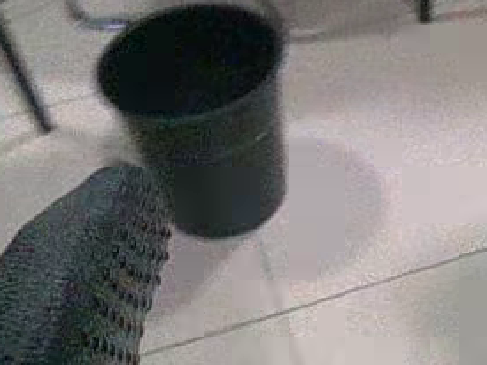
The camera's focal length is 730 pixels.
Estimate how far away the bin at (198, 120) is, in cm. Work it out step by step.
Physical size: about 19.8 cm
Endpoints: (124, 123), (281, 118)
Apparent size = sqrt((281 - 124)^2 + (123 - 118)^2) = 157 px
Distance from the camera = focal length * physical size / apparent size = 730 * 19.8 / 157 = 92.1 cm
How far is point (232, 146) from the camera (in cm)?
89.8
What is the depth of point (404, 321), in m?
0.913
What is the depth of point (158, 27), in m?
1.003
